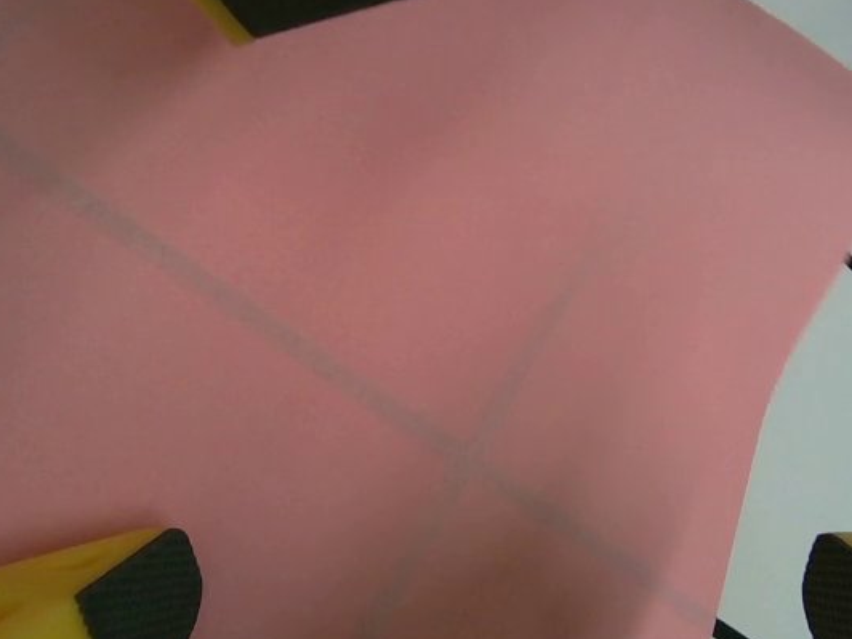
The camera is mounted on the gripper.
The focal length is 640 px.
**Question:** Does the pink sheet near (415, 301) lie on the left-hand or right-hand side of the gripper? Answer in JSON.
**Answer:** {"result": "left"}

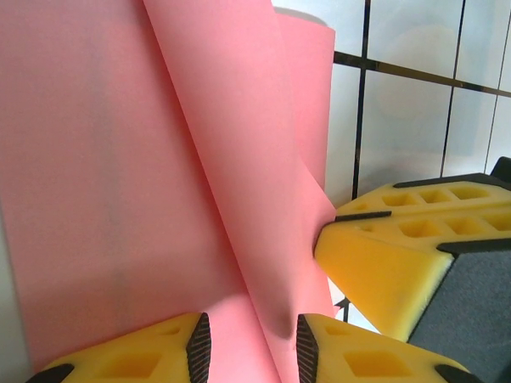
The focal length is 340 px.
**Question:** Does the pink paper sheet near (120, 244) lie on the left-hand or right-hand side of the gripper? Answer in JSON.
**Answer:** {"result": "left"}

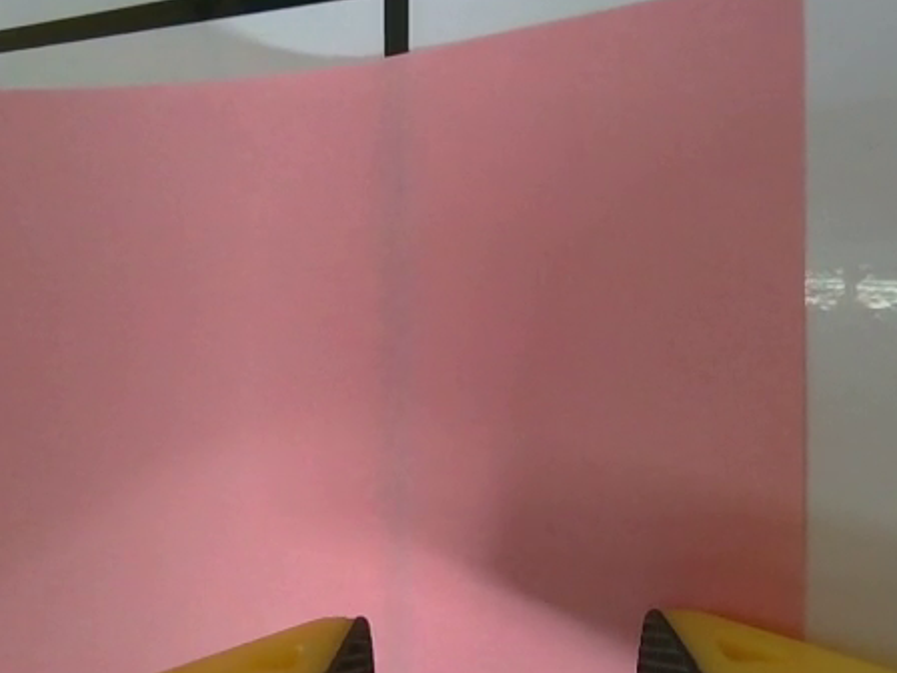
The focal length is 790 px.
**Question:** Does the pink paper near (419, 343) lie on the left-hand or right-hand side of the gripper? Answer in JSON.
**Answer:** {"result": "left"}

